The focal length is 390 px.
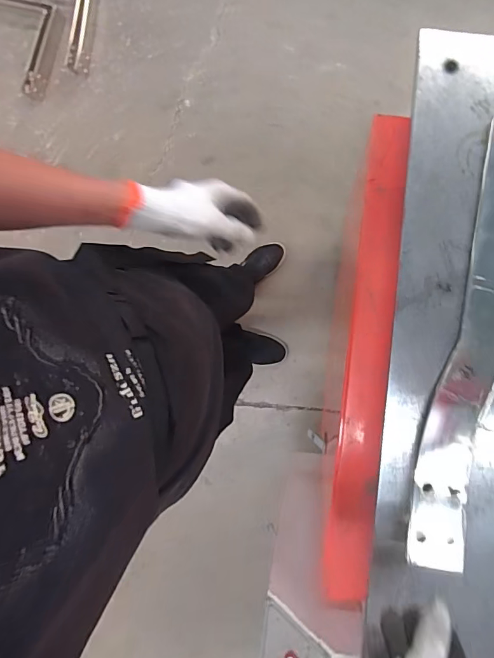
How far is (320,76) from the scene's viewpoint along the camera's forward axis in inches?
48.66

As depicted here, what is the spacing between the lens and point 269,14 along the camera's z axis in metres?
1.24

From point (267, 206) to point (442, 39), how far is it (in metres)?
0.89

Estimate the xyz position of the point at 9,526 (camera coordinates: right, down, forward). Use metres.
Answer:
(-0.102, 0.085, 0.225)

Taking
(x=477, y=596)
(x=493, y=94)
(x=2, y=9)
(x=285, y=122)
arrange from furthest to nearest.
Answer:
1. (x=2, y=9)
2. (x=285, y=122)
3. (x=477, y=596)
4. (x=493, y=94)

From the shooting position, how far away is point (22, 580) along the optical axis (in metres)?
0.22

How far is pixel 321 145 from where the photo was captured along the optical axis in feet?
4.05

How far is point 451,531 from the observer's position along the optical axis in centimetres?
41.4

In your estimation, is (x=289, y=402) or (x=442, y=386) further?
(x=289, y=402)

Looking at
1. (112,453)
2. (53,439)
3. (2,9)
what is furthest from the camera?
(2,9)

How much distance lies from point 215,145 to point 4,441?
1278 millimetres

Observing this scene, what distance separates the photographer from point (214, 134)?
130.9 centimetres

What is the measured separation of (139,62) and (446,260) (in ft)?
4.64

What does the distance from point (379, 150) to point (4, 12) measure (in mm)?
1644

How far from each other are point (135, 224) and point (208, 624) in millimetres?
1420

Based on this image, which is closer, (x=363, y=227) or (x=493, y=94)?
(x=493, y=94)

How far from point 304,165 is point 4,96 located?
3.797 ft

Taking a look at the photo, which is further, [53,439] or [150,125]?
[150,125]

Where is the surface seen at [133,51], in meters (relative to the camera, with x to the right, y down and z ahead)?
(-0.381, -0.989, 1.332)

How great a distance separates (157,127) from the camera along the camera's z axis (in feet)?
4.50

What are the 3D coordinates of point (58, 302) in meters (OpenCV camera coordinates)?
(-0.121, -0.025, 0.300)

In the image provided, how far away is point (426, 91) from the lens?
1.320ft

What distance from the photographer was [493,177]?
0.39 m
